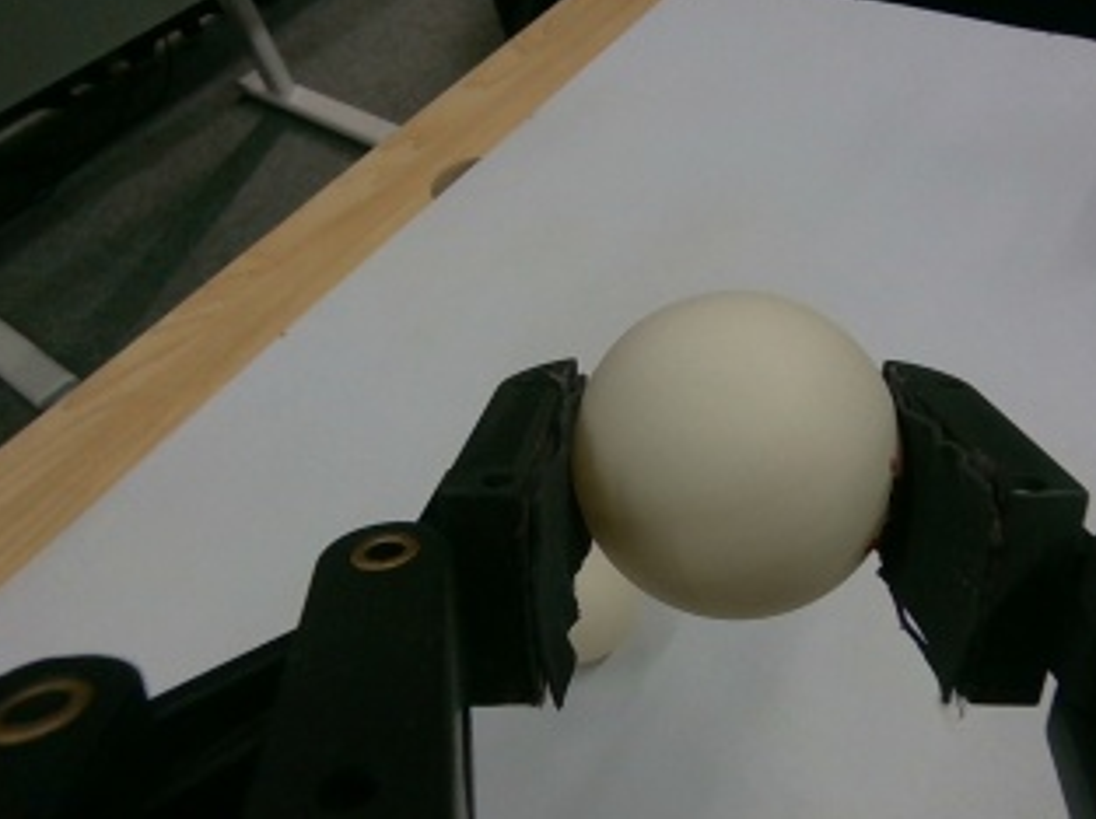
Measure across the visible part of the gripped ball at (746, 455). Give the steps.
Real size: about 3.9 cm
Endpoints: (576, 455), (898, 455)
Apparent size = 898 - 576 = 322 px
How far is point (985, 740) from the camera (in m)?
0.232
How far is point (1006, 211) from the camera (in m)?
0.372
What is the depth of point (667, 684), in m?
0.251
